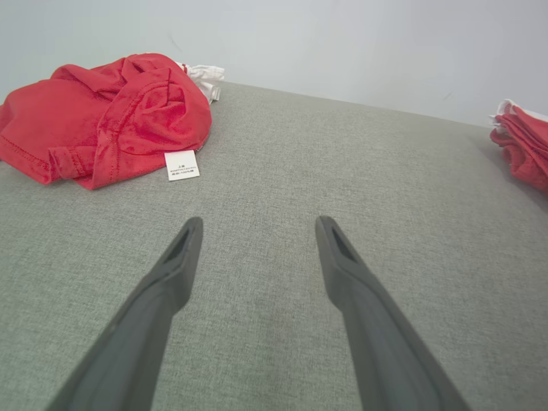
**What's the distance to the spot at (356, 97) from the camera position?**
approx. 61.2 cm

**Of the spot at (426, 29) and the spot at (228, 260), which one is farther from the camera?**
the spot at (426, 29)

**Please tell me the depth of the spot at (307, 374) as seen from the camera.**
approx. 14.8 cm

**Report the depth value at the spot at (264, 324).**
approx. 16.1 cm

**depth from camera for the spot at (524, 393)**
approx. 15.2 cm

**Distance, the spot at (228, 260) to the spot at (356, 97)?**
approx. 54.6 cm

